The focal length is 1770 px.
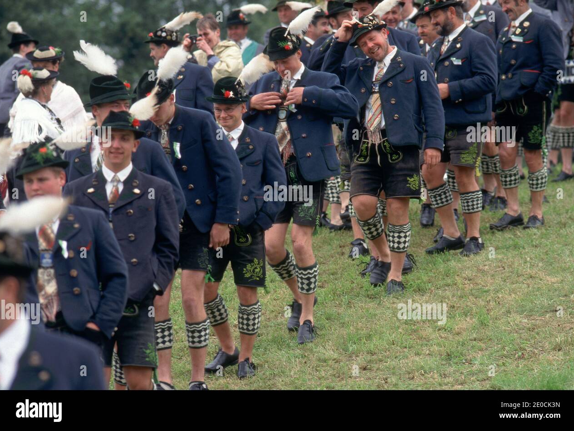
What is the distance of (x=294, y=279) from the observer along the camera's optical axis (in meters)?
15.6

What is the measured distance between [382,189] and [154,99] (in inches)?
198

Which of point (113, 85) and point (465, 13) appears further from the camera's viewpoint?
point (465, 13)

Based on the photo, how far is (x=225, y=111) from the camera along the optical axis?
13.9 m

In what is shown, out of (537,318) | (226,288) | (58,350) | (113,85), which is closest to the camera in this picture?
(58,350)

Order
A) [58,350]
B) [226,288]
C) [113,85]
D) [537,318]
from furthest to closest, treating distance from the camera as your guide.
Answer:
1. [226,288]
2. [537,318]
3. [113,85]
4. [58,350]

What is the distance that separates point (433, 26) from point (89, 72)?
3907cm

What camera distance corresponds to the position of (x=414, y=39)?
17.7m

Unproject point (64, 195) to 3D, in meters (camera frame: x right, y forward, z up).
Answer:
(-1.35, 10.72, 0.12)

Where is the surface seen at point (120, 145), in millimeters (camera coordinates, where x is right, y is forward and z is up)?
(-1005, 10657, 424)

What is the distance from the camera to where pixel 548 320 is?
1451 centimetres

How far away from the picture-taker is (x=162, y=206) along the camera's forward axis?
10.7 meters

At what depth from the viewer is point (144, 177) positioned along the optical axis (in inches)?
423

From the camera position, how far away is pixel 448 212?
18452 millimetres

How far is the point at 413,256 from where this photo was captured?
18171 mm

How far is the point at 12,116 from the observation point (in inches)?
621

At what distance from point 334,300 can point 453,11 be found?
350 cm

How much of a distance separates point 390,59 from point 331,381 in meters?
3.97

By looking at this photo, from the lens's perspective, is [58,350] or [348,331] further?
[348,331]

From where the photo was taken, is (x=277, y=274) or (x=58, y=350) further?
(x=277, y=274)

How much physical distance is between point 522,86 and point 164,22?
42.0 meters

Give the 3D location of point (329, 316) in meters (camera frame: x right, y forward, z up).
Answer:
(0.38, 16.02, -0.91)

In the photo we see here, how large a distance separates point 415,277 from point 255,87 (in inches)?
103
